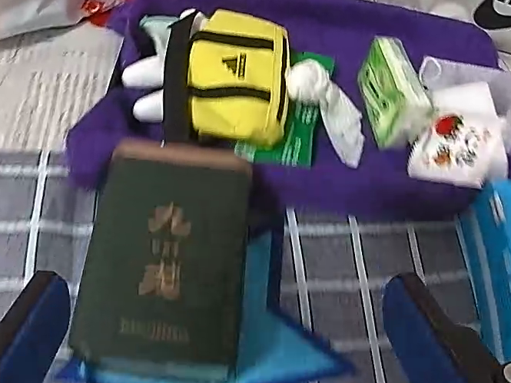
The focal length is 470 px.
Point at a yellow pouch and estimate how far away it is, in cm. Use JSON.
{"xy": [240, 54], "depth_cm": 33.2}
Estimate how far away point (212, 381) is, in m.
0.242
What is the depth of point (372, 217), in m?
0.314
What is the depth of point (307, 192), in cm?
29.8
